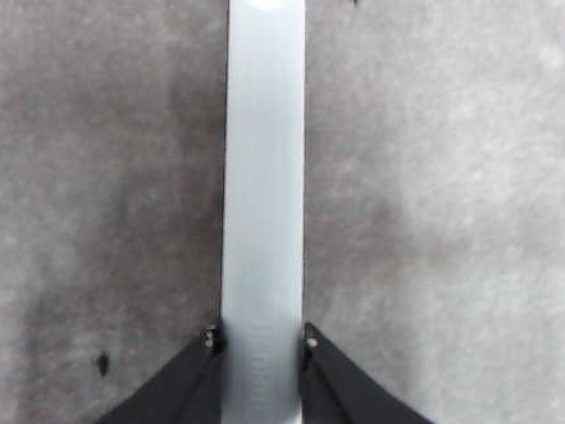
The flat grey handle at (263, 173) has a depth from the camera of 4.9 in.
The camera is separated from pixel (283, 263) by 4.8 in.
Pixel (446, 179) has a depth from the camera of 6.4 in.
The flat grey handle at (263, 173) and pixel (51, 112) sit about 2.2 in from each other.
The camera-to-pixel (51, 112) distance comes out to 5.5 in.
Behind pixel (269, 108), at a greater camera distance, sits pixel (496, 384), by 0.9 in.
